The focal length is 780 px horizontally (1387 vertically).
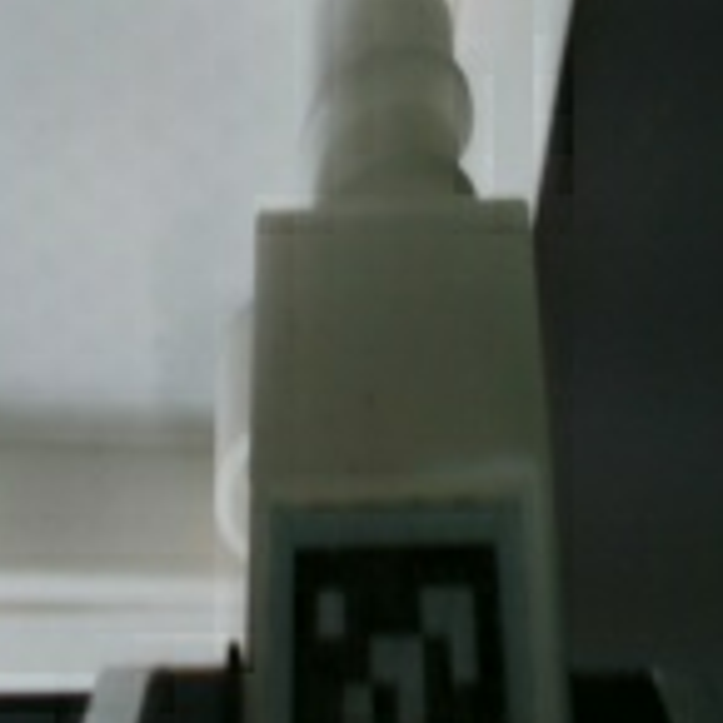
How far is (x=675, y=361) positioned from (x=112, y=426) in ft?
0.528

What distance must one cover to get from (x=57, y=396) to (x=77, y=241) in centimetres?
3.1

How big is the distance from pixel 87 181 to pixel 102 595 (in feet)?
0.205

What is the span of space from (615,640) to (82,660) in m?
0.183

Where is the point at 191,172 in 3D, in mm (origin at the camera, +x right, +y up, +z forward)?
(-40, 25, 185)

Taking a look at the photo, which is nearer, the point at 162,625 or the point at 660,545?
the point at 162,625

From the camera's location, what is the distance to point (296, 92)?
0.180 m

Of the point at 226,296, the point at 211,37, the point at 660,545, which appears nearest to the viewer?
the point at 211,37

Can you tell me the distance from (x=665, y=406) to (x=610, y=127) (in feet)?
0.219

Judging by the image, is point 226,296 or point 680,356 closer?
point 226,296

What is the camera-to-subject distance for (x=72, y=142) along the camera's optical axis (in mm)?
178

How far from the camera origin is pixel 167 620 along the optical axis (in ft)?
0.691

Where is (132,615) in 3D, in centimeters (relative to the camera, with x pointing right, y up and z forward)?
(-6.1, -3.8, 20.9)

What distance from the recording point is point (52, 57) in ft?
0.554

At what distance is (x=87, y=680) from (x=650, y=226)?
0.166 metres

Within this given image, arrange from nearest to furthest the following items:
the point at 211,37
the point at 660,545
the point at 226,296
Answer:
the point at 211,37 → the point at 226,296 → the point at 660,545

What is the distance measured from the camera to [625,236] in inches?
8.32

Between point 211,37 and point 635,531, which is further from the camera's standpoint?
point 635,531

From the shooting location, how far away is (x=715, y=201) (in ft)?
0.691

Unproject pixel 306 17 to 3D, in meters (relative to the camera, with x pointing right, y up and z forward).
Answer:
(-0.012, 0.043, 0.173)

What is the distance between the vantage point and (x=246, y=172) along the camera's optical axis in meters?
0.187

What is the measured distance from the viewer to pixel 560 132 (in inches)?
7.69

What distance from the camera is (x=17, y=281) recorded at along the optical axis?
192mm
